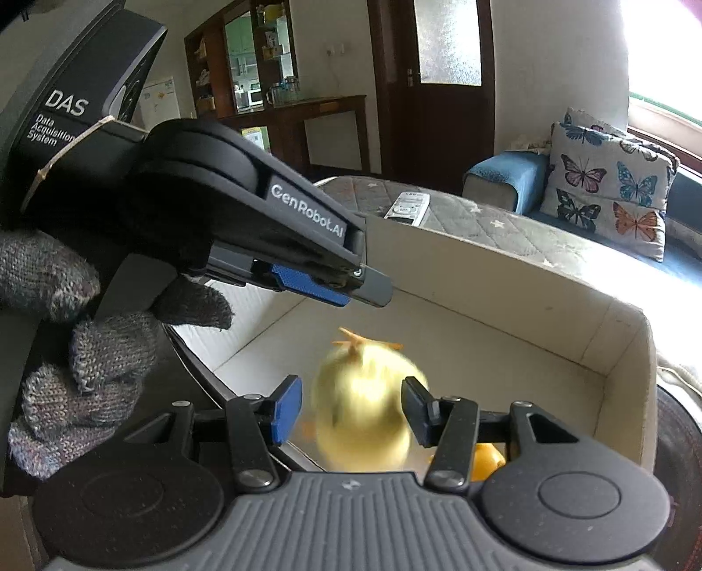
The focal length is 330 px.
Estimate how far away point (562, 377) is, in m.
0.195
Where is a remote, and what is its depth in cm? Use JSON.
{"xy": [410, 207], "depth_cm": 42.3}
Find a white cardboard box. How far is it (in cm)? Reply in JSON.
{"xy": [496, 330], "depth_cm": 23.9}
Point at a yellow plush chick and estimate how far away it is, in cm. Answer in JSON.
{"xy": [362, 431], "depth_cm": 13.7}
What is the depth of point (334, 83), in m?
2.008
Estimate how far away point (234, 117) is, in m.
1.888
